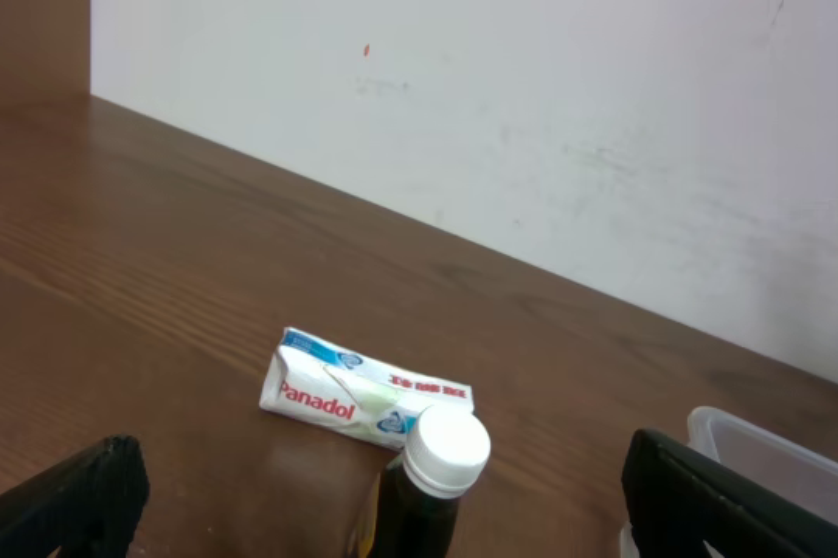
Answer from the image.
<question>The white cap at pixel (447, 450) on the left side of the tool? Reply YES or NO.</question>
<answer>NO.</answer>
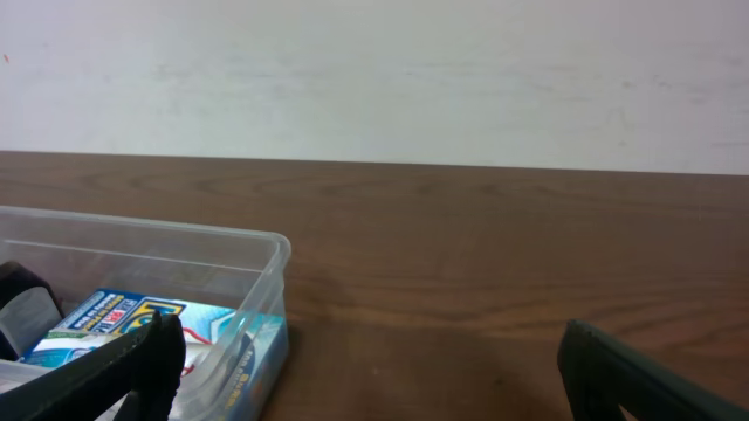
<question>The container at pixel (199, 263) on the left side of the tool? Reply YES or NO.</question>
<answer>YES.</answer>
